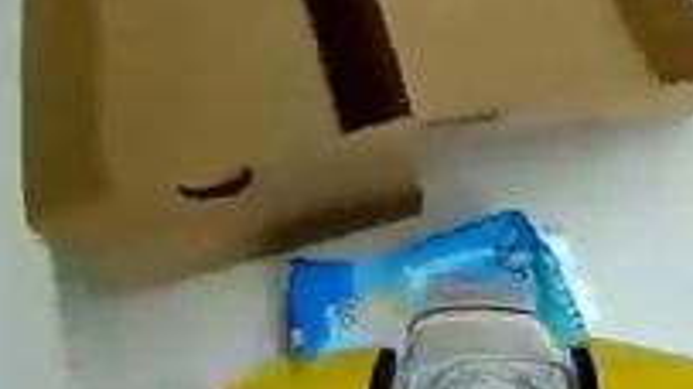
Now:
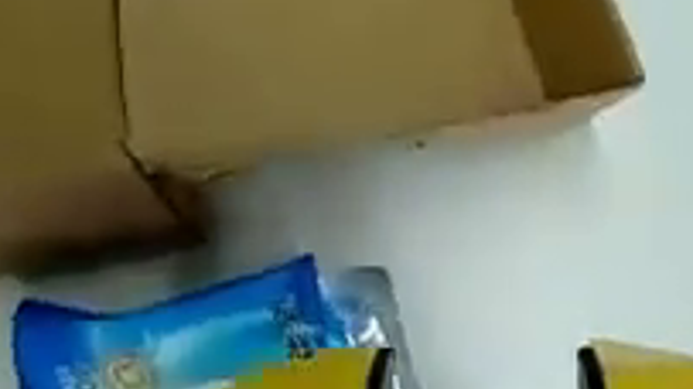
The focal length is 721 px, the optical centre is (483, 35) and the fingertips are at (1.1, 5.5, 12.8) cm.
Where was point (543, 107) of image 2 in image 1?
[660, 92]
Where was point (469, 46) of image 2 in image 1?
[601, 46]
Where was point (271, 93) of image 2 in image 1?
[482, 78]
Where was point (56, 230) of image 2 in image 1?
[325, 196]
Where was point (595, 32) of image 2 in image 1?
out of view
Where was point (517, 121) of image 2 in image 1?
[638, 105]
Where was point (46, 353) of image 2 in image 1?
[317, 294]
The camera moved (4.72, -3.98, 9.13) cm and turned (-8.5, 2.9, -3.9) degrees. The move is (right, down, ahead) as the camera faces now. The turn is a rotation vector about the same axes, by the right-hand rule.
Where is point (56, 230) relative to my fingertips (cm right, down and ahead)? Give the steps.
Match in image 1: (325, 196)
Lens distortion: too large to triangulate
Depth ~ 18.2 cm
Right of the camera ~ -12.7 cm
Down from the camera ~ 5.8 cm
Offset = (right, down, depth) - fingertips = (-12.7, 5.8, 18.2) - (1.1, 5.5, 12.8) = (-13.8, 0.3, 5.4) cm
If I closed now, would that point be between the fingertips? no
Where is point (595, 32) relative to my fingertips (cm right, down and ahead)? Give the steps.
Match in image 1: out of view, so can't triangulate
Depth ~ 24.9 cm
Right of the camera = (x - centre x) * depth / focal length = (595 - 483) * 24.9 / 721 = 3.9 cm
Down from the camera = (y - centre y) * depth / focal length = (32 - 35) * 24.9 / 721 = -0.1 cm
Offset = (right, down, depth) - fingertips = (3.9, -0.1, 24.9) - (1.1, 5.5, 12.8) = (2.8, -5.6, 12.1) cm
If I closed now, would that point be between the fingertips? no
